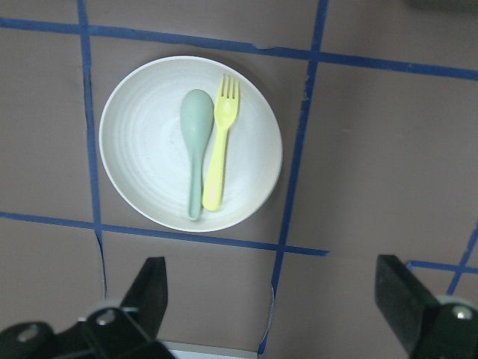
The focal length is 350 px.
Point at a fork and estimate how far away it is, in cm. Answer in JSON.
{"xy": [226, 106], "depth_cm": 37.1}
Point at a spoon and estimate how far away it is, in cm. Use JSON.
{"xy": [196, 105], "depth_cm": 37.2}
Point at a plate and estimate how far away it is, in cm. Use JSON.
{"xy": [145, 160], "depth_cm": 40.5}
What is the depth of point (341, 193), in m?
0.421
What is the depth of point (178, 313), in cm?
50.2
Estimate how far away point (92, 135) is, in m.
0.401
